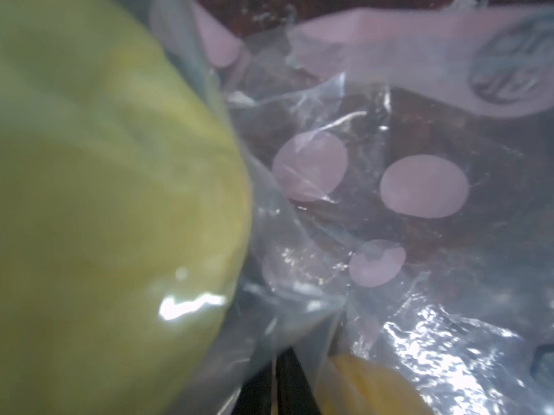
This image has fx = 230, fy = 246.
Taking the point at (427,201) as the reference, the point at (494,389) is farther away by 47 mm.
The straight-line distance between the point at (438,156) and the point at (441,103) is 22 mm.
The distance from the point at (471,123) to the point at (322,166) is 78 mm.
In camera coordinates, the point at (532,61) has a depth of 111 mm.
Measured from the camera, the point at (322,166) is 94 mm away.
